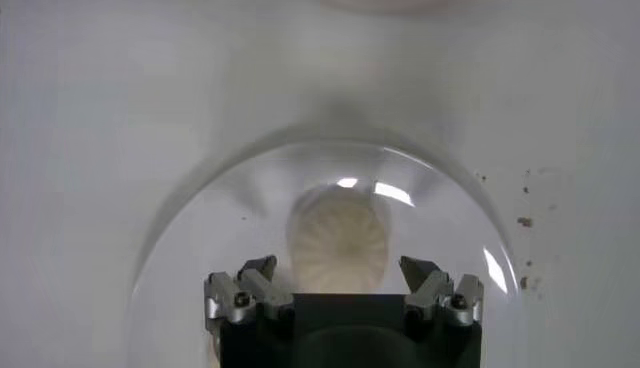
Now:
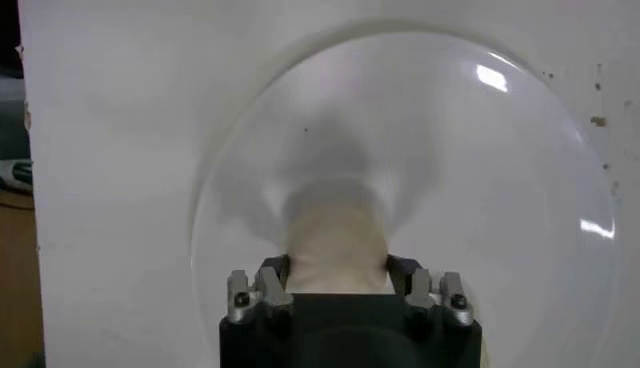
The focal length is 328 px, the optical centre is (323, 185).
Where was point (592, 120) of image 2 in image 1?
[519, 220]
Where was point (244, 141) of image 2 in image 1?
[190, 225]
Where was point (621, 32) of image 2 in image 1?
[548, 144]
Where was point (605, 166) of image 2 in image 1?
[528, 263]
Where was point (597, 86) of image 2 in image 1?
[525, 190]
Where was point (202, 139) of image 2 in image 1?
[154, 216]
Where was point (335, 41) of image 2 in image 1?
[285, 135]
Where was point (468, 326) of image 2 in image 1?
on the gripper
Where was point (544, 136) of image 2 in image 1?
[467, 239]
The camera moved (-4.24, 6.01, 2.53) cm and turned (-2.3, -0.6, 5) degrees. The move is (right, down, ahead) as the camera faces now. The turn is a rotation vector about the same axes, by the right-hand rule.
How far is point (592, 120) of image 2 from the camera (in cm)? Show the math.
Same point in image 1: (519, 220)
Lens distortion: small
With the camera's turn undone = (519, 220) rotated by (2.3, 0.6, -5) degrees = (525, 190)
Parallax in y = 190 − 120 = 70 px
Pixels from centre = 190 − 185 = 5 px
Depth = (focal length × move down − pixels from centre × move ahead) / parallax = (328 × 6.01 − 5 × 2.53) / 70 = (1971.28 − 12.65) / 70 = 1958.63 / 70 = 28.0 cm
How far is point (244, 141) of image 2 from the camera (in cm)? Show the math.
Same point in image 1: (190, 225)
Lens distortion: small
With the camera's turn undone = (190, 225) rotated by (2.3, 0.6, -5) degrees = (198, 223)
Parallax in y = 223 − 141 = 82 px
Pixels from centre = 223 − 185 = 38 px
Depth = (focal length × move down − pixels from centre × move ahead) / parallax = (328 × 6.01 − 38 × 2.53) / 82 = (1971.28 − 96.14) / 82 = 1875.14 / 82 = 22.9 cm
